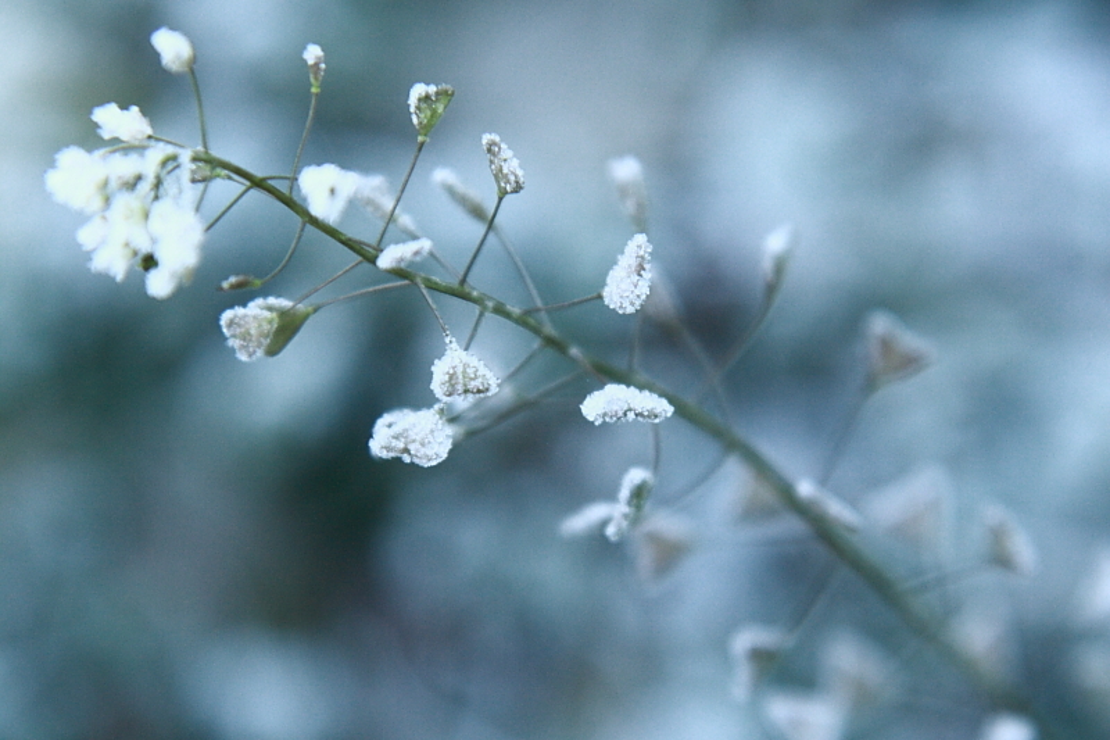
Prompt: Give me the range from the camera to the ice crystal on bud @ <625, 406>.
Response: 3.4 inches

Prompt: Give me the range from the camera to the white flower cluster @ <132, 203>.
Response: 3.1 inches

